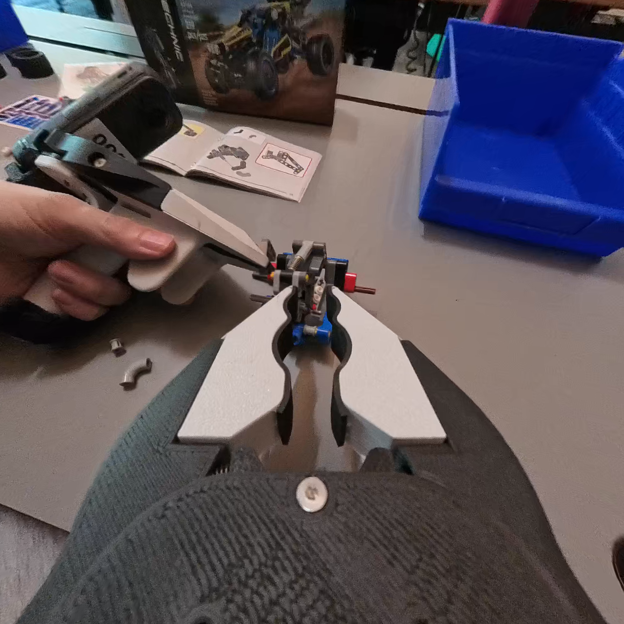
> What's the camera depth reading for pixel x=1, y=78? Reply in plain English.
The camera is 39.9 centimetres from pixel x=1, y=78.
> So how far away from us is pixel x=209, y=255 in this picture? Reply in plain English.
18.2 centimetres or so.
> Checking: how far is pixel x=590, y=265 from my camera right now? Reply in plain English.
The camera is 25.7 centimetres from pixel x=590, y=265.
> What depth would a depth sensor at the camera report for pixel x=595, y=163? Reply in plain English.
It's about 30.4 centimetres away.
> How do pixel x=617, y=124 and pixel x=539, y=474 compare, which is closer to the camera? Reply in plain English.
The nearer one is pixel x=539, y=474.
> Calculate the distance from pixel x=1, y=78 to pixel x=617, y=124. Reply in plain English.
That's roughly 83.3 centimetres.
